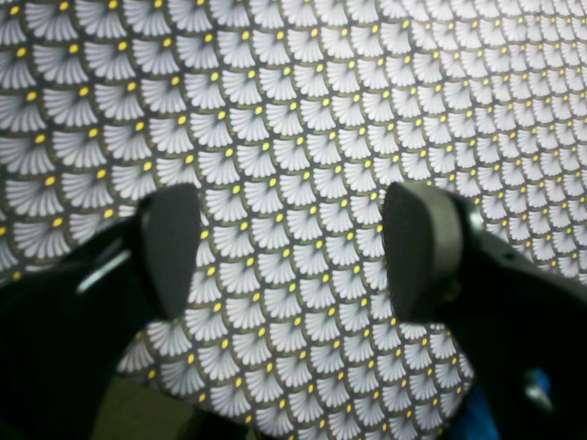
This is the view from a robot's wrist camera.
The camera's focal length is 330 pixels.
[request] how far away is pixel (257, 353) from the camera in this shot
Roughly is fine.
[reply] ~24 centimetres.
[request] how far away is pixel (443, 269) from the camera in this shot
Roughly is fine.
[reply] ~7 centimetres.
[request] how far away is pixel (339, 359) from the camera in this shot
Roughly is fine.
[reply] ~26 centimetres.
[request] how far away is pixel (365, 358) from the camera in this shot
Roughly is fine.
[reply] ~27 centimetres.
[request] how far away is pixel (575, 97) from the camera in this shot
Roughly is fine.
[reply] ~35 centimetres.
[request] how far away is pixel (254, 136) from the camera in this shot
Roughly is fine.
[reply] ~25 centimetres.
